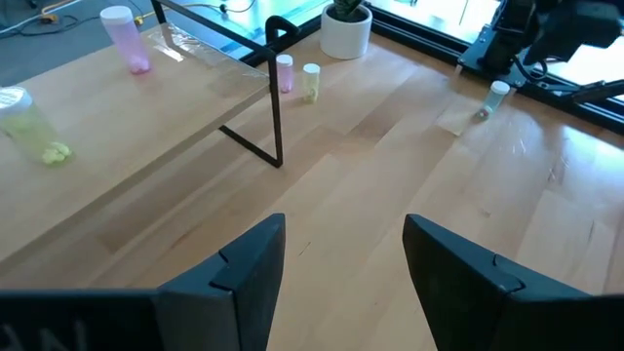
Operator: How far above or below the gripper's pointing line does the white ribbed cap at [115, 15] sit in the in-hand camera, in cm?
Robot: 10.1 centimeters up.
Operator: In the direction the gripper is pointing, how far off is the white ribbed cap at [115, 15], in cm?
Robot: 23.8 centimeters.
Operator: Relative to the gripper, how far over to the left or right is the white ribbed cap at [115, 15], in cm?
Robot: 20.3 centimeters left.
